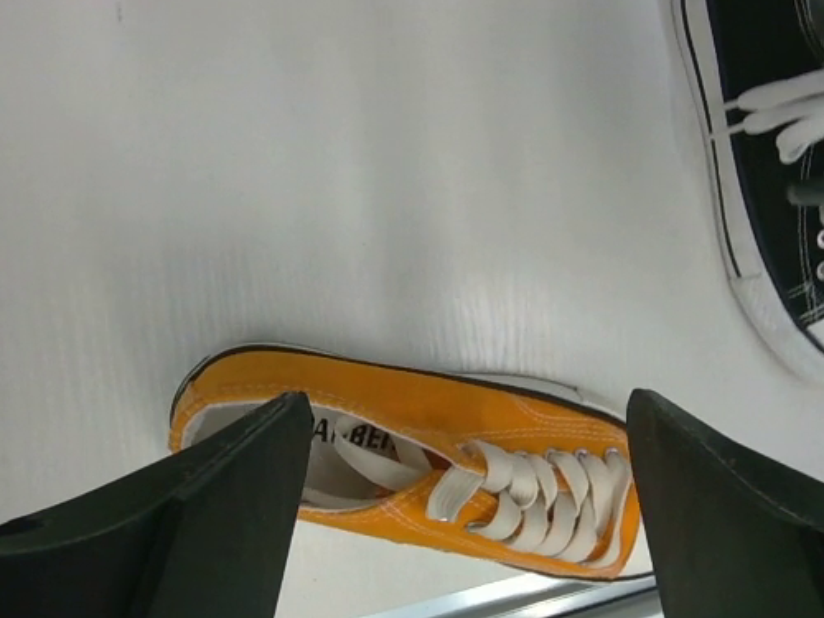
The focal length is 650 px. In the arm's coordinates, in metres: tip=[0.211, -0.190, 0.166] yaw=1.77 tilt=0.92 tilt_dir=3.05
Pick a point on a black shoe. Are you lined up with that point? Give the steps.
Black shoe: pixel (786, 93)
Going straight down, the gripper lands at: (371, 373)
Gap right in the image ~ 0.188 m
Gap up in the image ~ 0.124 m
Image right, in the arm's axes = (cos(yaw), sin(yaw)) = (cos(1.77), sin(1.77)) = (-0.198, 0.980)
Image up, in the arm's axes = (-sin(yaw), cos(yaw)) = (-0.980, -0.198)
Move = gap right * image right + gap up * image up = 0.188 * (-0.198, 0.980) + 0.124 * (-0.980, -0.198) = (-0.159, 0.160) m
Goal = tip + move = (0.211, -0.190) + (-0.159, 0.160) = (0.052, -0.030) m
Distance to move = sqrt((-0.159)**2 + 0.160**2) = 0.226 m
Lined up (within 0.02 m)? 0.226 >= 0.02, so no
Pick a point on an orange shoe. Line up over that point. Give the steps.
Orange shoe: pixel (500, 472)
Going straight down, the gripper lands at: (371, 373)
Gap right in the image ~ 0.040 m
Gap up in the image ~ -0.035 m
Image right, in the arm's axes = (cos(yaw), sin(yaw)) = (cos(1.77), sin(1.77)) = (-0.198, 0.980)
Image up, in the arm's axes = (-sin(yaw), cos(yaw)) = (-0.980, -0.198)
Move = gap right * image right + gap up * image up = 0.040 * (-0.198, 0.980) + (-0.035) * (-0.980, -0.198) = (0.026, 0.046) m
Goal = tip + move = (0.211, -0.190) + (0.026, 0.046) = (0.237, -0.144) m
Distance to move = sqrt(0.026**2 + 0.046**2) = 0.053 m
Already lined up (within 0.02 m)? 0.053 >= 0.02, so no
